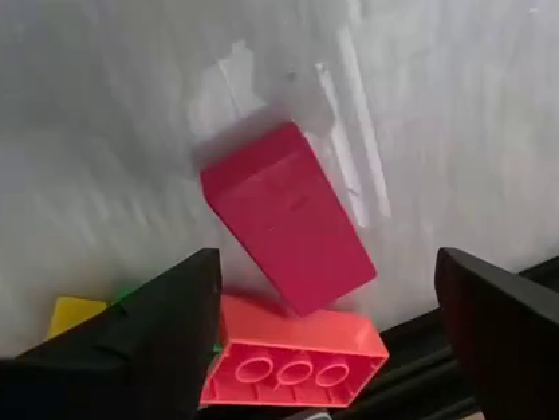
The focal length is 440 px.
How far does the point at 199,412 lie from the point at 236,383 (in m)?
0.041

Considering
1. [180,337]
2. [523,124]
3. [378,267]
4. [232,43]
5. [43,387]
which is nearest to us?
[43,387]

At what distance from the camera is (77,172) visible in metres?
0.113

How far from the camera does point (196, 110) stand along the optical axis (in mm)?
112

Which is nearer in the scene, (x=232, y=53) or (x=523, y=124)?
(x=232, y=53)

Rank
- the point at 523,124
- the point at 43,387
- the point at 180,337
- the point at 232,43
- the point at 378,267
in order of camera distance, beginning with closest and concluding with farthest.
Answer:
the point at 43,387
the point at 180,337
the point at 232,43
the point at 523,124
the point at 378,267

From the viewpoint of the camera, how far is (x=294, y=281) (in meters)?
0.137

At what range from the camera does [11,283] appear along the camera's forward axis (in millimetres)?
127

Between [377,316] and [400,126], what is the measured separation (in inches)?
3.35

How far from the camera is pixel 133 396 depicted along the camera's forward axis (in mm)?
61

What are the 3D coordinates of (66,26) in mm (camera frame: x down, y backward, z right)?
(-40, -93, -47)

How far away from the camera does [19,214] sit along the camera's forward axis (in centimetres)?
11.5

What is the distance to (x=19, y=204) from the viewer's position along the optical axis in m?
0.114

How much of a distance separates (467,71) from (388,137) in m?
0.029

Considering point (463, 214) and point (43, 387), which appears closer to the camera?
point (43, 387)

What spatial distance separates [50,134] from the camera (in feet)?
0.347

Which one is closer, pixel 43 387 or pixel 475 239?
pixel 43 387

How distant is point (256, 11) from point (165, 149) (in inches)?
1.66

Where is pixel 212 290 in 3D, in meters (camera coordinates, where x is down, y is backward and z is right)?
(0.018, -0.098, -0.015)

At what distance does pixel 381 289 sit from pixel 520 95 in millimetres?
84

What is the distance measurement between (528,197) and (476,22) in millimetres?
77

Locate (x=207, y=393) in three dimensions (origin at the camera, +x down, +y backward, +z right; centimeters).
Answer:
(6.1, -14.5, -2.4)

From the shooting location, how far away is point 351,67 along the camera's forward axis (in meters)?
0.116
